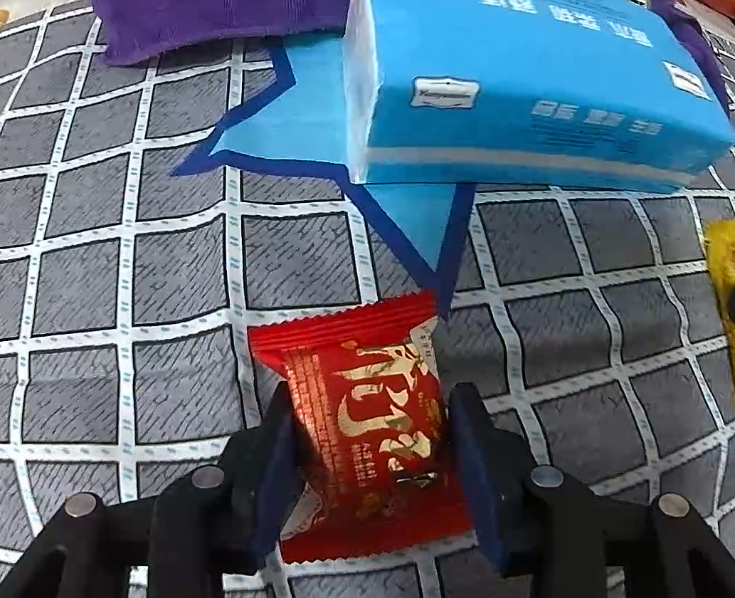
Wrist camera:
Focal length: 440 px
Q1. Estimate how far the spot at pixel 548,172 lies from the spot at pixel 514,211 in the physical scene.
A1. ~0.8 in

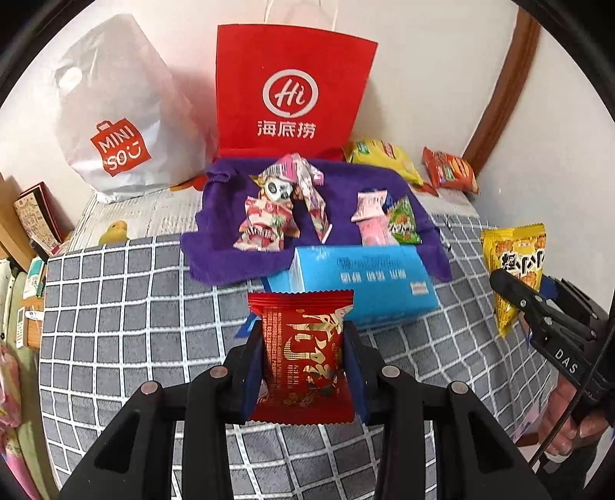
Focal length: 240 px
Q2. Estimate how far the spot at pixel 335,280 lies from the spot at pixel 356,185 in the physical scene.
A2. ~9.8 in

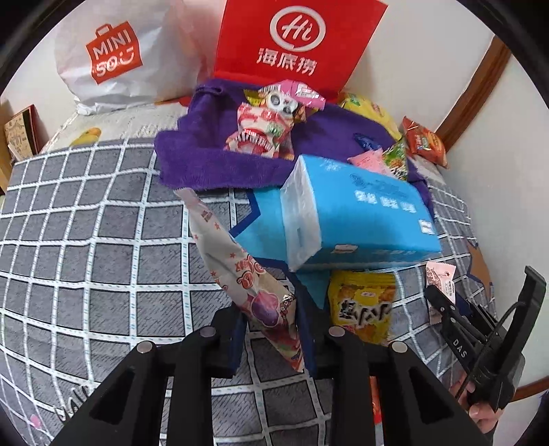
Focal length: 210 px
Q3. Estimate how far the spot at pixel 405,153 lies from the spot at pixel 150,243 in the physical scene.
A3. ~12.8 in

